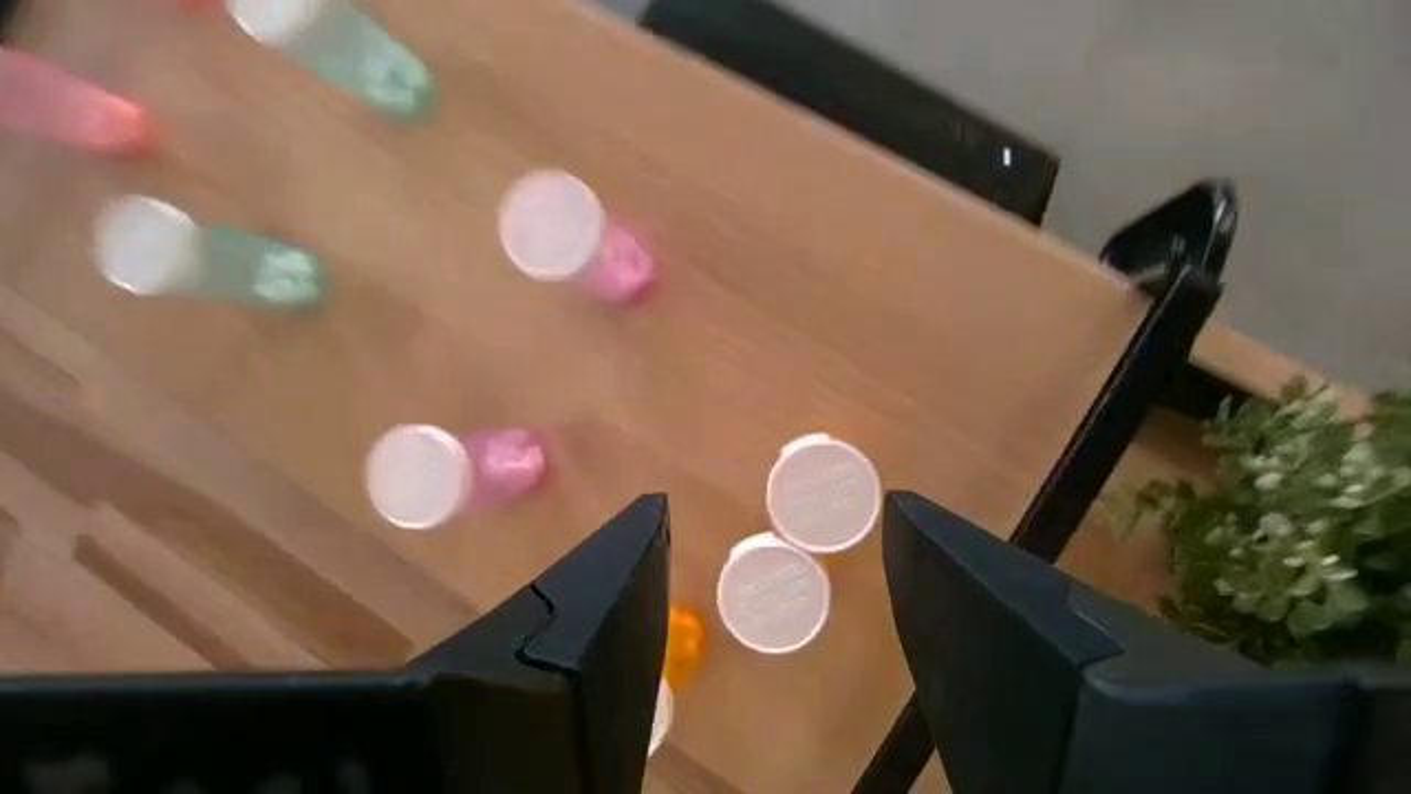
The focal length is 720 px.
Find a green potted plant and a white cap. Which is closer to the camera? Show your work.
Green potted plant: at (1290, 532), depth ≈ 19.0 cm
White cap: at (825, 486), depth ≈ 16.4 cm
Compare the depths: 16.4 < 19.0
Closer to the camera: white cap
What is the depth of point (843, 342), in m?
0.226
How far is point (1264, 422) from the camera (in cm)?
21.7
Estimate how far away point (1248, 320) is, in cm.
101.5
